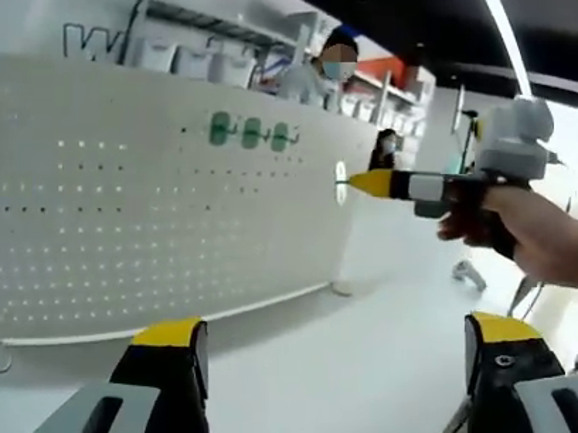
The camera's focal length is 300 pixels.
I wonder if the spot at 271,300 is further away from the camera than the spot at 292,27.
no

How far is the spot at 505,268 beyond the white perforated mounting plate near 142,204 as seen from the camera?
Something like 561 mm.

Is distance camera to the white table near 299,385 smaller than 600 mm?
yes

